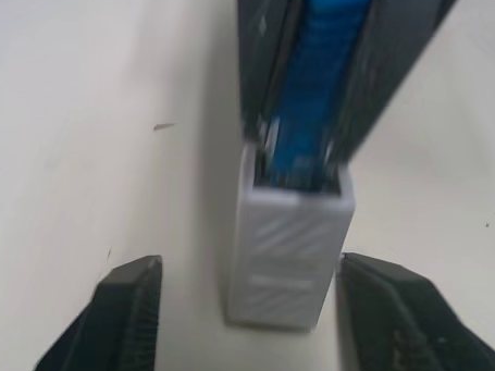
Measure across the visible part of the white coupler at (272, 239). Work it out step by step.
Real size ~ 2.0 cm
Opposite edges: (234, 234), (341, 250)
Size in the image = sqrt((341 - 234)**2 + (250 - 234)**2) = 108 px
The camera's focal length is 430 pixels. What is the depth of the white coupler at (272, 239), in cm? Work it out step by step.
Distance = focal length * real size / size in the image = 430 * 2.0 / 108 = 8.0 cm
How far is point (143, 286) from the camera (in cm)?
8.7
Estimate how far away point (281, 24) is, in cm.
6.1
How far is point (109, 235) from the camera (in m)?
0.117
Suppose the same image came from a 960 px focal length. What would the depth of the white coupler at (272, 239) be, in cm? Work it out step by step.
Distance = focal length * real size / size in the image = 960 * 2.0 / 108 = 17.8 cm
